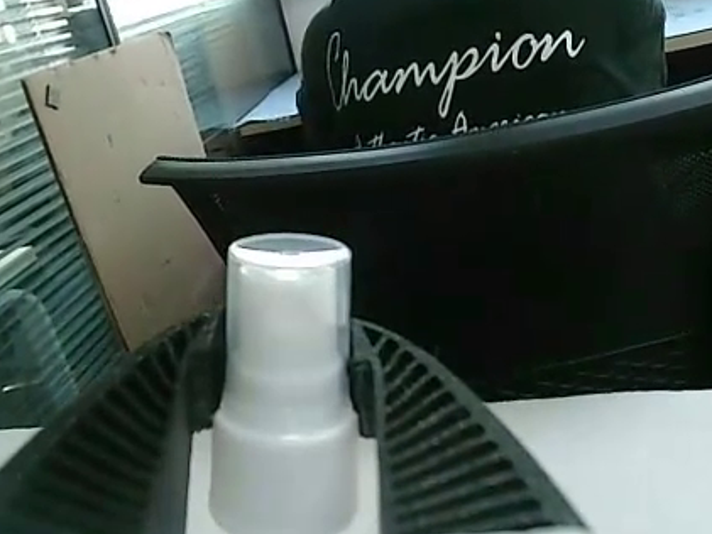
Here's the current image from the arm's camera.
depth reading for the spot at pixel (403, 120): 77.6 cm
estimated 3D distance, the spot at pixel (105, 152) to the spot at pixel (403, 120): 57.7 cm
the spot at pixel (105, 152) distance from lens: 115.3 cm
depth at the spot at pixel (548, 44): 72.4 cm
